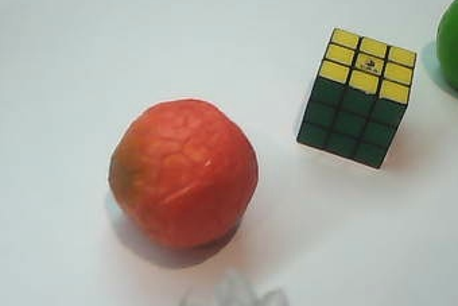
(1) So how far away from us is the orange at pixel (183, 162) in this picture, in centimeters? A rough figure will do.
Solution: 28
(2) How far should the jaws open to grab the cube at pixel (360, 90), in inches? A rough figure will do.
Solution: 2
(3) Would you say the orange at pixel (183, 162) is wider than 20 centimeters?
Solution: no
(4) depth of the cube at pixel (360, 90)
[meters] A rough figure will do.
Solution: 0.36
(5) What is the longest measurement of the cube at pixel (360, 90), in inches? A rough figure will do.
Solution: 3
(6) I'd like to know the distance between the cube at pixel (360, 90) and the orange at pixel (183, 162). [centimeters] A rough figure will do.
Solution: 13
